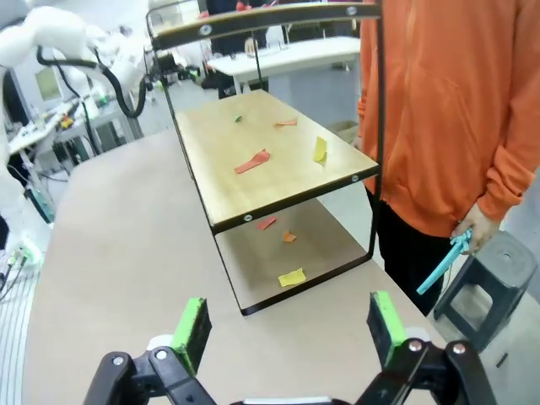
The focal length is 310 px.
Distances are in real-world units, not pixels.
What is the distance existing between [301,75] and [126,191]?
2975mm

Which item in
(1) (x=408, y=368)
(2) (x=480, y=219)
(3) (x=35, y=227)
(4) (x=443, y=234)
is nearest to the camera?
(1) (x=408, y=368)

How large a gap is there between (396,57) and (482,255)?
0.776 metres

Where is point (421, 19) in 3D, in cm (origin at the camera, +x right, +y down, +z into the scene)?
(26.0, -32.3, 40.1)

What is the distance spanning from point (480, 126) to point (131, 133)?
2276 millimetres

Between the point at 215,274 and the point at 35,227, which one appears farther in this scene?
the point at 35,227

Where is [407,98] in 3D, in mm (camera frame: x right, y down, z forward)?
(265, -212, 512)

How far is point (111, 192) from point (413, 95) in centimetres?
73.1

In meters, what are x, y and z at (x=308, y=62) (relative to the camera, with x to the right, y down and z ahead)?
(0.245, -0.909, 1.728)

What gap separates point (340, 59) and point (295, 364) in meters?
1.875

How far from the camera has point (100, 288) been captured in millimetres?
463

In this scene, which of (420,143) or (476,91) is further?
(420,143)

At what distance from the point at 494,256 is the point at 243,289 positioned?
94.0 cm

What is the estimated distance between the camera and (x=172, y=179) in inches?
28.02

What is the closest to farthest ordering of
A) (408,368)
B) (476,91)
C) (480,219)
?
(408,368) → (476,91) → (480,219)

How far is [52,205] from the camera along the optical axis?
2125 millimetres

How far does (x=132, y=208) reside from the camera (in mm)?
640

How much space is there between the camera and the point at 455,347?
0.274 ft

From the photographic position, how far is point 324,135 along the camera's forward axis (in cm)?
41.0

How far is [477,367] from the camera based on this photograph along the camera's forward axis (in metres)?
0.072

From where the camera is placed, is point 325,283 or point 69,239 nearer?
point 325,283

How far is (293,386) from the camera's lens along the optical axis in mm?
302

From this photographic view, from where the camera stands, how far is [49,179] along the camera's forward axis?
204.3cm
